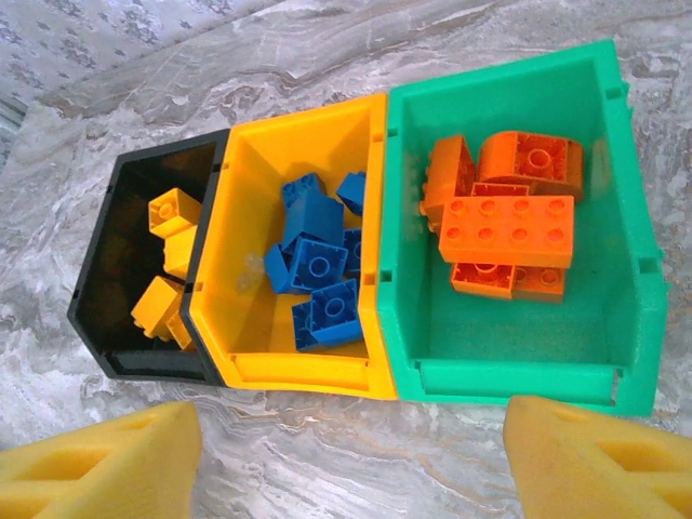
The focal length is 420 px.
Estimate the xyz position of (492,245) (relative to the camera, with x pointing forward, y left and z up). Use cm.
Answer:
(21.2, -7.3, 0.7)

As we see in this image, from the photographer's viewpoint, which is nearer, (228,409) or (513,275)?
(513,275)

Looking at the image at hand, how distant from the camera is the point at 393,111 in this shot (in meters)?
0.25

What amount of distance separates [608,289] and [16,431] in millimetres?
511

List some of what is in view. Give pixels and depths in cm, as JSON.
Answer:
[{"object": "yellow-orange bin", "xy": [243, 216], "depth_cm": 29.8}, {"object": "red-orange bricks", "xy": [508, 230], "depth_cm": 21.1}, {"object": "green bin", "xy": [623, 271], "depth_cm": 18.8}]

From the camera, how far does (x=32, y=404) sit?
1.328 ft

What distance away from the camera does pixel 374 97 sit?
0.26m

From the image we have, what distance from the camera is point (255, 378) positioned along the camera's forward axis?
274 mm

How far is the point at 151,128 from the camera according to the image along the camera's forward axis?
49.3 centimetres

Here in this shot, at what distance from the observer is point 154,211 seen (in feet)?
1.21

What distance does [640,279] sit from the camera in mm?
169

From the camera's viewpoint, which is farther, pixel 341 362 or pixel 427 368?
pixel 341 362

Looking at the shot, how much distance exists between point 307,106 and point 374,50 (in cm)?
8.1

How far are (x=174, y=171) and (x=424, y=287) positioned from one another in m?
0.23

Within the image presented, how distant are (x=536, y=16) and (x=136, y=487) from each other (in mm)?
394

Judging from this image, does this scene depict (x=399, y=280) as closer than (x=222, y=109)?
Yes

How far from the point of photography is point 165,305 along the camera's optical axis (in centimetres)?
33.4

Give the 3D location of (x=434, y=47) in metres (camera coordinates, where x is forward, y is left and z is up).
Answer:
(0.362, -0.075, 0.184)
